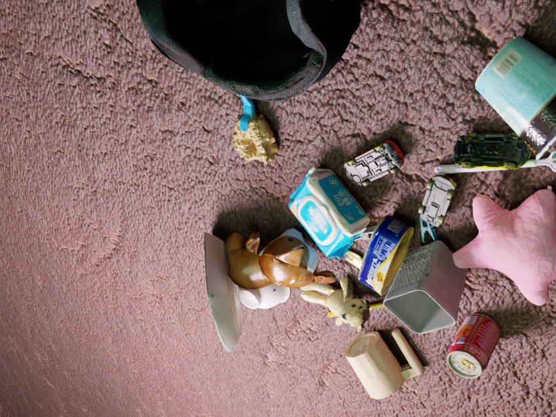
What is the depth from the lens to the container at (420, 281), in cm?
96.5
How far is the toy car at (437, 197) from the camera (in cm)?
91.7
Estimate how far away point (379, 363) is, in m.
1.137
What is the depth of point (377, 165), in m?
0.924
